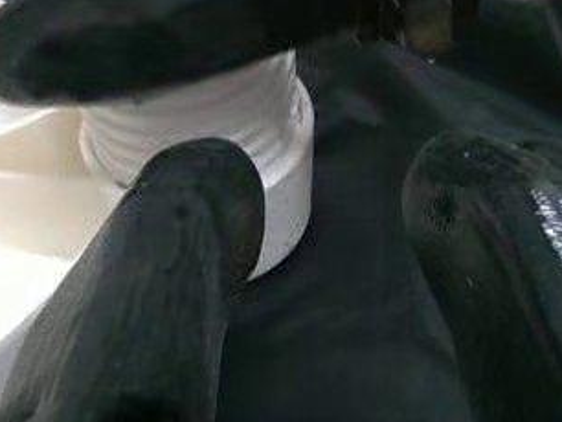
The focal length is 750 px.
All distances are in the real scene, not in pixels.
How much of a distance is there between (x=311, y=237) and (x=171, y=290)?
0.15m

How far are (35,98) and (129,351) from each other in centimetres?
7.6

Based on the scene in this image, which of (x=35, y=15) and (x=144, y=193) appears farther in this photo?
(x=35, y=15)

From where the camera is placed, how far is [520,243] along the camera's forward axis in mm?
69

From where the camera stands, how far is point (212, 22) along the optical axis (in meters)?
0.11

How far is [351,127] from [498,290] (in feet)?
0.61

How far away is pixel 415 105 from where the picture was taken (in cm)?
25.8

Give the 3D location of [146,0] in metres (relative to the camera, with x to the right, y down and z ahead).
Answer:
(-0.020, -0.032, 0.110)

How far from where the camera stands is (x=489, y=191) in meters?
0.08

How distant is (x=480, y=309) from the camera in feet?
0.25

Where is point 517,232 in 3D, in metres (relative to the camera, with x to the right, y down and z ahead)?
(0.022, 0.002, 0.070)

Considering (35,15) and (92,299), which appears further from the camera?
(35,15)

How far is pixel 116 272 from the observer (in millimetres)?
67

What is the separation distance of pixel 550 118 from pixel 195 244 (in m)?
0.22

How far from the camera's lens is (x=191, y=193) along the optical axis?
0.08m

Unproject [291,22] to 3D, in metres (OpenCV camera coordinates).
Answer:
(0.002, -0.030, 0.117)

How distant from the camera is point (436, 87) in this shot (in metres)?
0.26

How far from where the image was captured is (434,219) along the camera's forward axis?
89 mm
